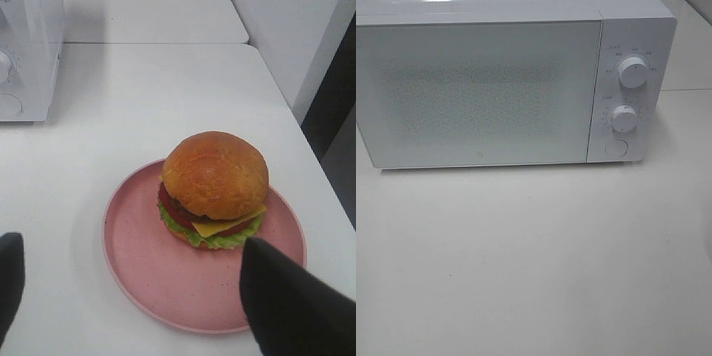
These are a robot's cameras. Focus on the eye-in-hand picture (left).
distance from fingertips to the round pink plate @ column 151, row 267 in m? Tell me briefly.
Distance is 0.257m.

